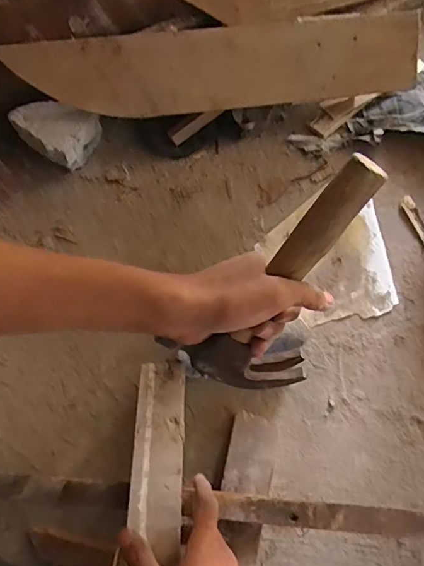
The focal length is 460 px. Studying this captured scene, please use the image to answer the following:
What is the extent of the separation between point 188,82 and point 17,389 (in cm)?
45.5

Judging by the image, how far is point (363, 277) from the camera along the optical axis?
1.997 feet

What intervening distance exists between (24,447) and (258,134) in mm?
529

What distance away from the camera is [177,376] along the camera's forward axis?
52.0 centimetres

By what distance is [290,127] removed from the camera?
2.287 feet

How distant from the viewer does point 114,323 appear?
329 mm

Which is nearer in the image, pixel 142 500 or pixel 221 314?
pixel 221 314

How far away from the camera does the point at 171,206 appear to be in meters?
0.65

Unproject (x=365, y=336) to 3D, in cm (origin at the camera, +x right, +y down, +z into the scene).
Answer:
(19.3, 6.7, 58.1)

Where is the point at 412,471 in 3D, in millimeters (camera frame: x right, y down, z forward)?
(228, 214, 525)

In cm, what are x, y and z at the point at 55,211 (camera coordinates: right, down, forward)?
(-21.7, -9.9, 64.0)

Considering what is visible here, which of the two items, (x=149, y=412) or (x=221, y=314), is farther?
(x=149, y=412)

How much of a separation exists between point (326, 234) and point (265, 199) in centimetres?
33.9

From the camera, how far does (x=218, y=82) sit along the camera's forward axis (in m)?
0.64

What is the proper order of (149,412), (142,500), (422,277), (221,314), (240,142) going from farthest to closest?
(240,142)
(422,277)
(149,412)
(142,500)
(221,314)

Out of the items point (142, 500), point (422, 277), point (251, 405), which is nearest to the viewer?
point (142, 500)

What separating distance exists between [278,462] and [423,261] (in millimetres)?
323

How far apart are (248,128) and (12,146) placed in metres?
0.34

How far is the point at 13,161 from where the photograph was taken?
65.2 centimetres

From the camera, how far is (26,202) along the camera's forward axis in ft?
2.10

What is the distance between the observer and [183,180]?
2.170 ft

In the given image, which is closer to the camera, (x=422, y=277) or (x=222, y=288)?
(x=222, y=288)

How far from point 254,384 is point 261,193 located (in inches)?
13.32
